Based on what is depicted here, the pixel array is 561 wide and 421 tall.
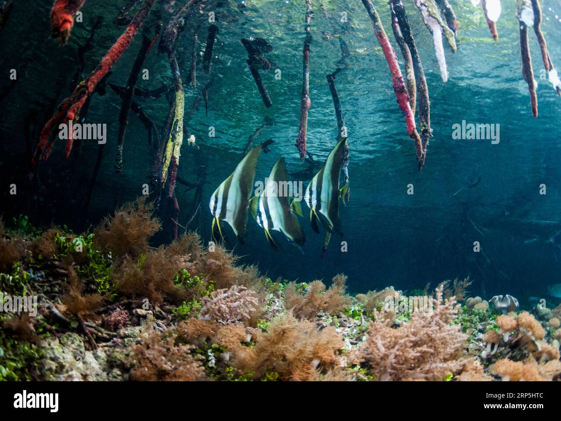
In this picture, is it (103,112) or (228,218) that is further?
(103,112)

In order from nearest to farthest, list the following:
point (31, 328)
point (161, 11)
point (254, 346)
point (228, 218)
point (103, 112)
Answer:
1. point (31, 328)
2. point (254, 346)
3. point (228, 218)
4. point (161, 11)
5. point (103, 112)

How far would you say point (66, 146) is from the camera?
11.2 feet

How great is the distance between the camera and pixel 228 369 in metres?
2.65

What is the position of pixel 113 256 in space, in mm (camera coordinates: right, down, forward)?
(-2375, 646, 4179)

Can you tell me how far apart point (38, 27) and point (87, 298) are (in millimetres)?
11436

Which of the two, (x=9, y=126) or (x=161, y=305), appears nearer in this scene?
(x=161, y=305)

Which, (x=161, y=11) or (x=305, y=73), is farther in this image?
(x=161, y=11)

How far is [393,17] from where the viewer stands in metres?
4.10

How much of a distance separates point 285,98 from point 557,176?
22168 mm

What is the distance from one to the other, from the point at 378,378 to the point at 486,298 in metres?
21.1

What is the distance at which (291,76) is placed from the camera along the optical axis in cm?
1225

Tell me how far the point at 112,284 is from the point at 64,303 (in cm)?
67

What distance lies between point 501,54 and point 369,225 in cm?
3798

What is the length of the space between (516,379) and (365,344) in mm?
1438

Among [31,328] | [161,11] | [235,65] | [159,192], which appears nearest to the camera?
[31,328]

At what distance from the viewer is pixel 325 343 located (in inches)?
112

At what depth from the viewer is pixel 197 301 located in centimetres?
370

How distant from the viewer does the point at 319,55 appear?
1079cm

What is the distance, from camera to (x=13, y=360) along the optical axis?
2046 mm

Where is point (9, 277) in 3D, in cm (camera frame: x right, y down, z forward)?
(-253, 62, 274)

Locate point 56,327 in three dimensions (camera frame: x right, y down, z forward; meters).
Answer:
(-1.97, 1.02, 2.58)

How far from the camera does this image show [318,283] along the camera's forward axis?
546 centimetres
